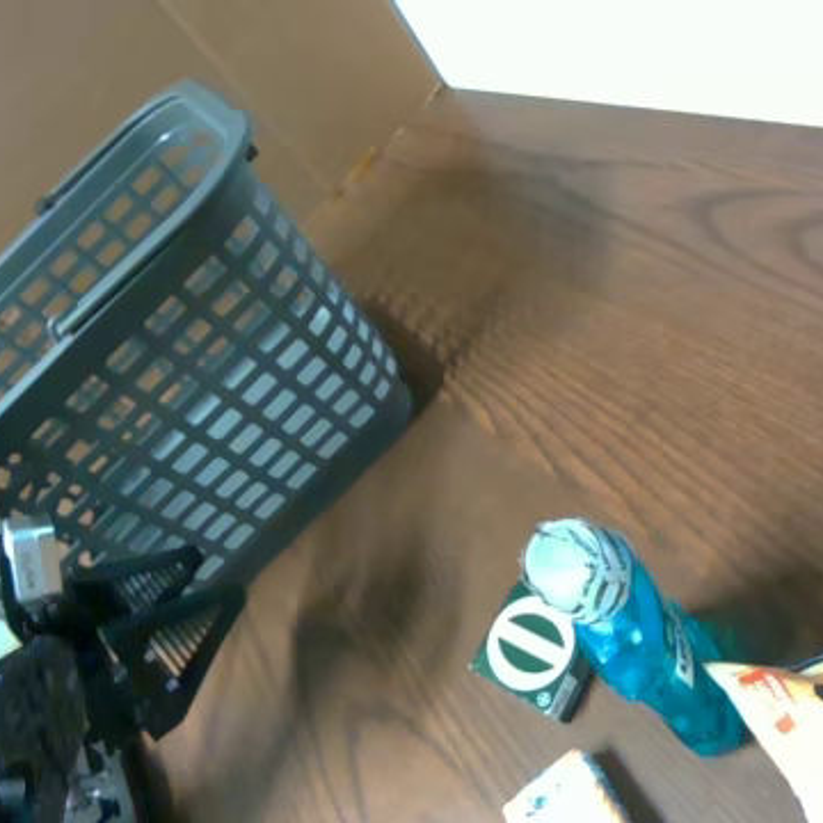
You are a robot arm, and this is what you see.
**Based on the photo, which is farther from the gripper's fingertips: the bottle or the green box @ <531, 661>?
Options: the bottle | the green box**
the green box

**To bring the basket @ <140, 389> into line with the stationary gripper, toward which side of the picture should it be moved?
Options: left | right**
right

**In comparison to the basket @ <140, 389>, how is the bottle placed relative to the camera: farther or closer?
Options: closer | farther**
closer

